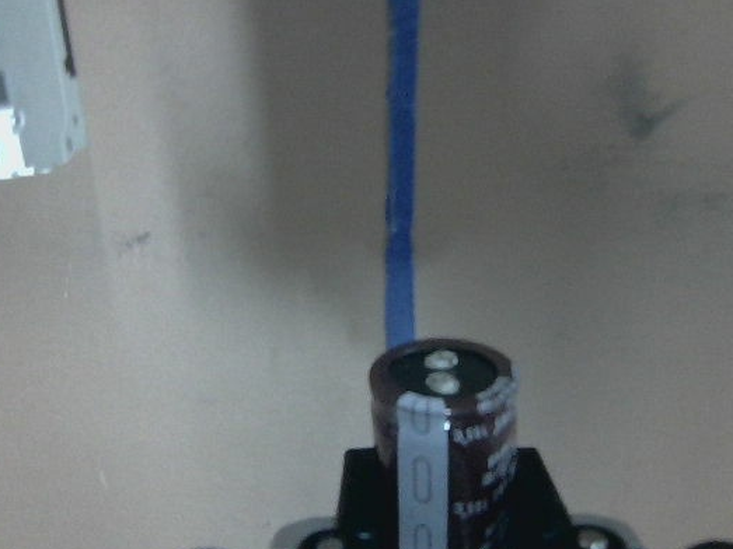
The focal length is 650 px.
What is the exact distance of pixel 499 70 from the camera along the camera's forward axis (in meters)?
0.19

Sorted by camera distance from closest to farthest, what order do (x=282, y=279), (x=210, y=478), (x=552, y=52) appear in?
(x=552, y=52)
(x=282, y=279)
(x=210, y=478)

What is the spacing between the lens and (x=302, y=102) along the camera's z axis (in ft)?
0.62

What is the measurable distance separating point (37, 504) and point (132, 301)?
0.09 m

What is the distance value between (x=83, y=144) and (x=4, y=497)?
13.1 cm

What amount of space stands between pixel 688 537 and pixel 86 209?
0.25 m

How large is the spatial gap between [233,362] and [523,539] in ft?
0.38

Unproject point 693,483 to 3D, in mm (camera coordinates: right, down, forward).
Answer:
(124, 80, 244)

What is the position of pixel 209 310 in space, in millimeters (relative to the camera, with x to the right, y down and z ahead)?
(-51, 11, 212)

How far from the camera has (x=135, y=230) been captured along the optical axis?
0.20 m

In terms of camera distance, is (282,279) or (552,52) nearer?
(552,52)

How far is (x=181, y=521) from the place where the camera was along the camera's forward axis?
240 mm

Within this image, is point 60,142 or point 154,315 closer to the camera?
point 60,142

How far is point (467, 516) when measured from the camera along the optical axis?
13.2cm

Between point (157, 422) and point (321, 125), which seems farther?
point (157, 422)

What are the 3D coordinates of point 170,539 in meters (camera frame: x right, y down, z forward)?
(-0.071, 0.097, 0.242)

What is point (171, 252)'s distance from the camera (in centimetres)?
20.5

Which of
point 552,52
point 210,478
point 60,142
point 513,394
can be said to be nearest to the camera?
point 513,394

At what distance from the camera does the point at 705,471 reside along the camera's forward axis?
9.54 inches

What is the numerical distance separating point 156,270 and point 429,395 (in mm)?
113

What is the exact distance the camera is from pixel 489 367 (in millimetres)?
139

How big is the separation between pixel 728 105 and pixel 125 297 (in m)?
0.20

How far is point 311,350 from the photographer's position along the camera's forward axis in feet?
0.72
